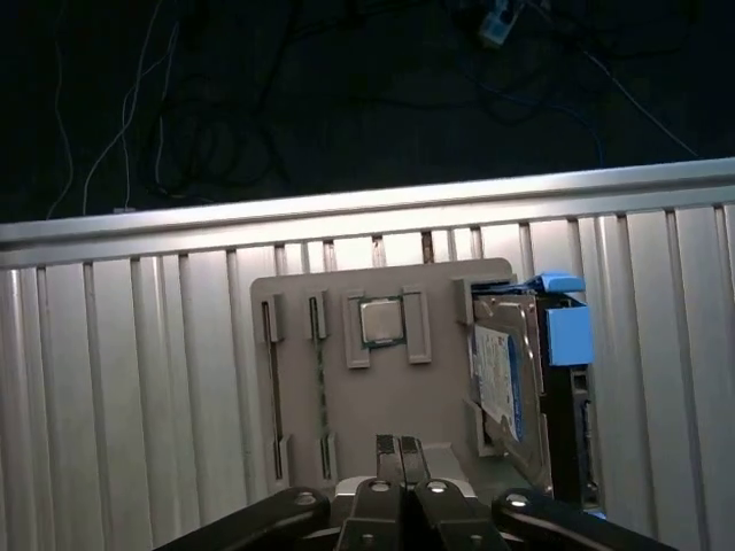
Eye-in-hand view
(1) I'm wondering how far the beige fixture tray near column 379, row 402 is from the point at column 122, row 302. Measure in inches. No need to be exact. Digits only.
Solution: 9
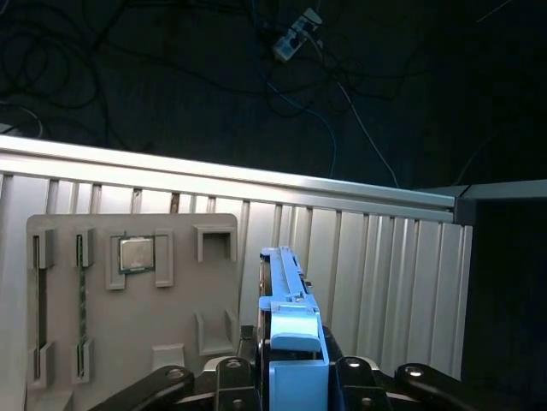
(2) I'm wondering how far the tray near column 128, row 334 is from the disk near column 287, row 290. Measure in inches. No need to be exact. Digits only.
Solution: 11
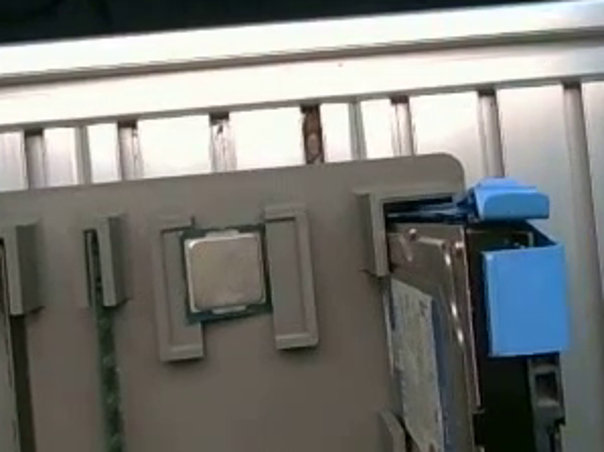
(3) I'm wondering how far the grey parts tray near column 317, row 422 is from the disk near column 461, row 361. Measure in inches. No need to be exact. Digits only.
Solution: 6
